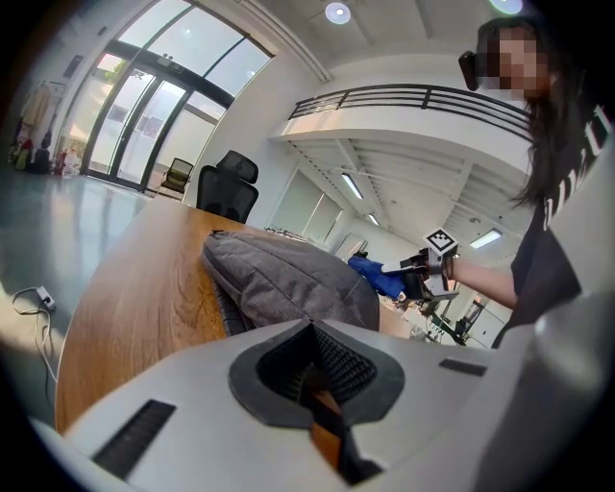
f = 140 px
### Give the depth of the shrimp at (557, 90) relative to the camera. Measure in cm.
No shrimp in view.

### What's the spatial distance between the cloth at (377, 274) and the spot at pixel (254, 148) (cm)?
385

